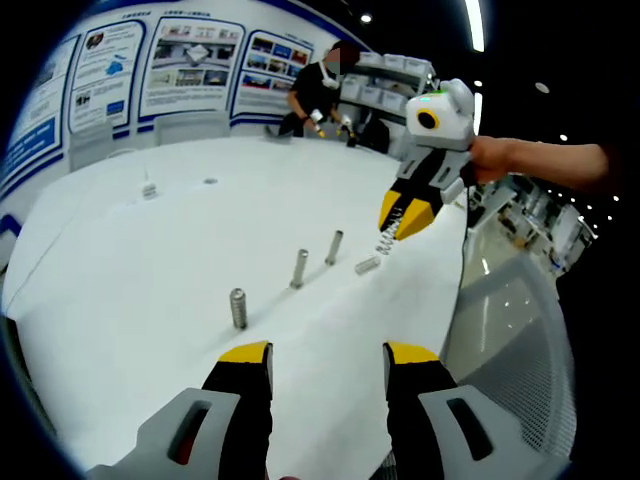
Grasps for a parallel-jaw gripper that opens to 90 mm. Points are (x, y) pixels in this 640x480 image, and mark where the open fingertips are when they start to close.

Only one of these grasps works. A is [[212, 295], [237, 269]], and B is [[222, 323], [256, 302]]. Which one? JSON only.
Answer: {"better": "B", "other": "misses"}

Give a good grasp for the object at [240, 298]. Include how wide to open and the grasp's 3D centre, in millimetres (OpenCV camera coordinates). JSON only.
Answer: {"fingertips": [[223, 321], [253, 302]], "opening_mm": 40, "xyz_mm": [-86, 67, 194]}

